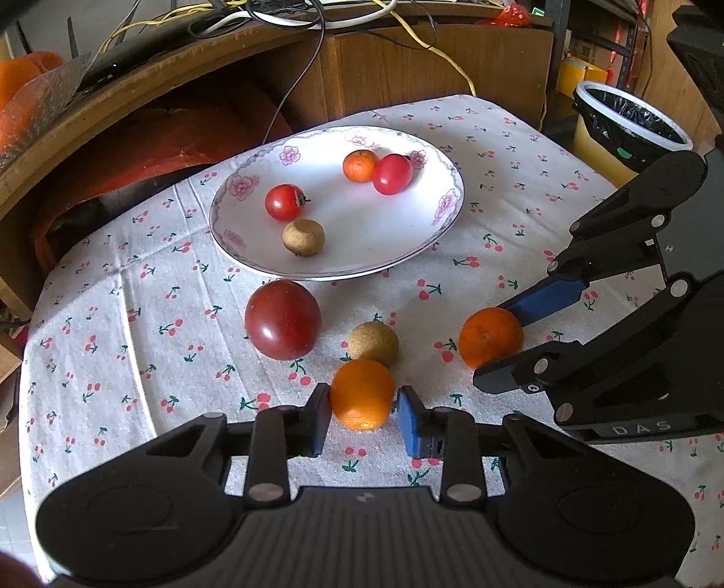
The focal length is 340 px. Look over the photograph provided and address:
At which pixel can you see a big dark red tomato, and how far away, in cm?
(283, 319), 16.3 cm

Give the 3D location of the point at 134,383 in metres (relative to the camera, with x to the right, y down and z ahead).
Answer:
(-0.148, 0.045, 0.178)

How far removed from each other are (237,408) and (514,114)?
589 mm

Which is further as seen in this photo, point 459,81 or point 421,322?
point 459,81

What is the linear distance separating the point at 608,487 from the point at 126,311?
28.4 centimetres

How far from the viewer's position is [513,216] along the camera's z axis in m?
0.241

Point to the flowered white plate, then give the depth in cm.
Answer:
(447,213), 20.7 cm

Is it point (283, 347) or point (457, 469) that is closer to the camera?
point (457, 469)

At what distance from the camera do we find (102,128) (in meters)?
0.184

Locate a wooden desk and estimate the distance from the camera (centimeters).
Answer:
(384, 59), 29.7 centimeters

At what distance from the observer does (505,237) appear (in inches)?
9.05

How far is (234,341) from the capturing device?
0.641ft

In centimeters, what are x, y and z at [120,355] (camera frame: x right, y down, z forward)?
(-17.0, 2.9, 18.9)

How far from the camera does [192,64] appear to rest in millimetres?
190

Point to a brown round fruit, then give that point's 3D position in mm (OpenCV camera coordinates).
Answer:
(373, 343), at (5, 15, 170)

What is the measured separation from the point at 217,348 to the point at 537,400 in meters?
0.189

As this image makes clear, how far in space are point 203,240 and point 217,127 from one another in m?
0.174

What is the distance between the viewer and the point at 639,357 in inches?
3.34

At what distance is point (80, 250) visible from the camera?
258 mm

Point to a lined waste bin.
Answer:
[628,122]

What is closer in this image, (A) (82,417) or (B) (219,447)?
(B) (219,447)

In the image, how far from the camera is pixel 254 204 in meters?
0.251
